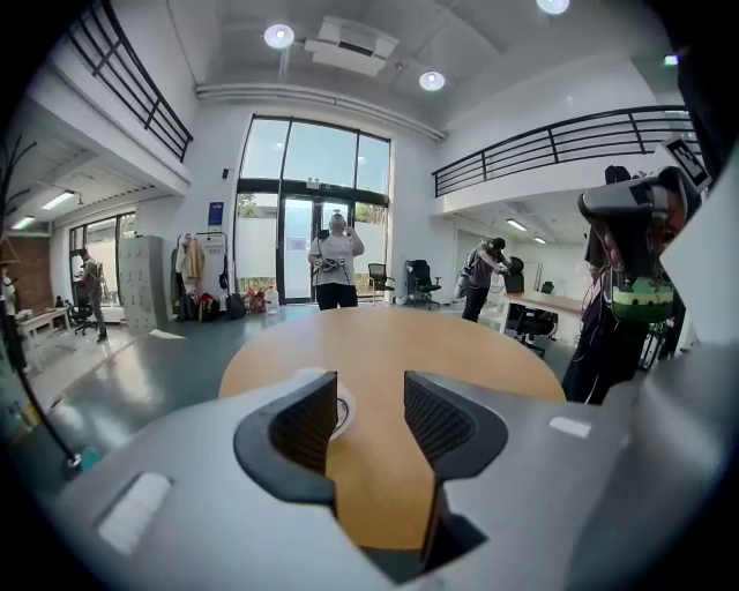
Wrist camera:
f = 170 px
the spot at pixel (400,293) observed depth	13.5 feet
the spot at pixel (277,170) ↔ the spot at pixel (274,256) distance	5.8 feet
distance from camera to the spot at pixel (326,181)	10.6 feet
distance from camera to the spot at pixel (274,256)	10.3 feet
distance from camera to the spot at pixel (277,170)	9.1 feet
the spot at pixel (510,292) camera depth	5.5 feet
distance from the spot at pixel (326,181) to the spot at pixel (395,418)	13.2 feet
measured depth of the spot at pixel (273,231)	10.0 feet
